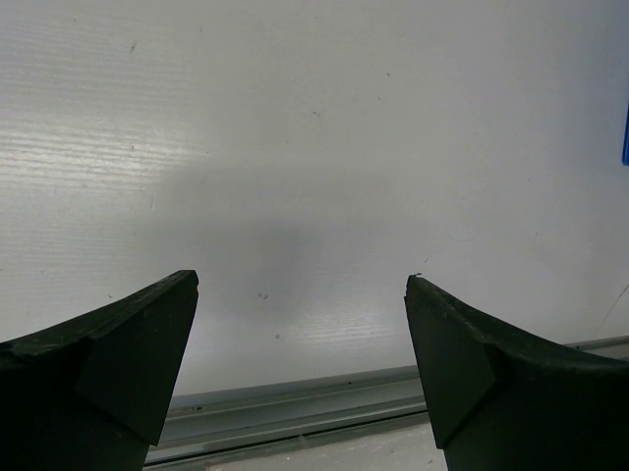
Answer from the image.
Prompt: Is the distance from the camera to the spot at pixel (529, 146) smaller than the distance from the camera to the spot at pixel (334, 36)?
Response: no

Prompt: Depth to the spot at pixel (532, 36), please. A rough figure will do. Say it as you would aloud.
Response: thirty-nine centimetres

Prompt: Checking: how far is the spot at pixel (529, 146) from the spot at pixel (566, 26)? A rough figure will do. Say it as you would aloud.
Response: thirteen centimetres

